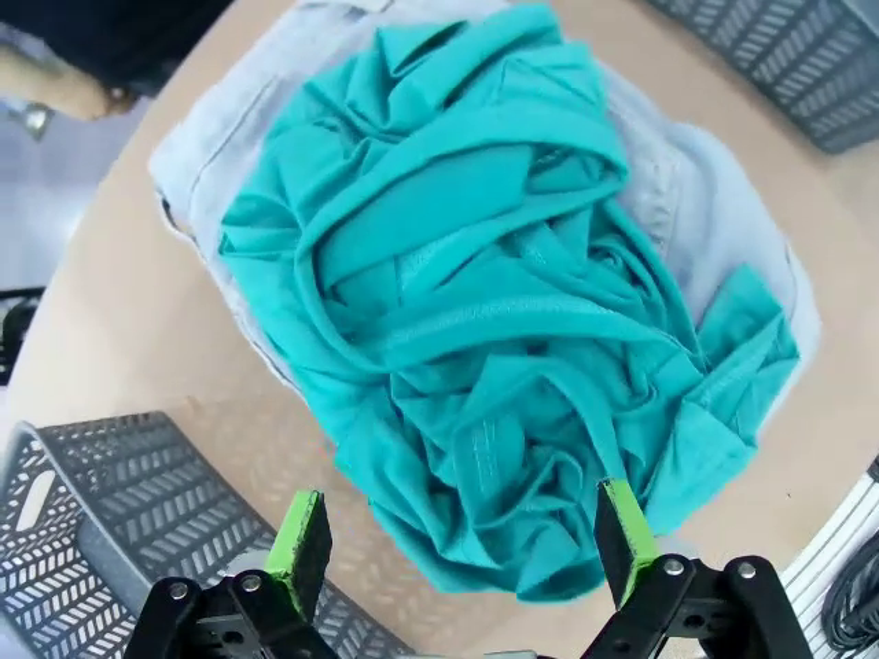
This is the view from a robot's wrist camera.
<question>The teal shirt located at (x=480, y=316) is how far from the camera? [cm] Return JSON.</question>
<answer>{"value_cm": 16}</answer>
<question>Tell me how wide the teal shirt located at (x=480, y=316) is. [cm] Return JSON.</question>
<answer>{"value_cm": 14}</answer>
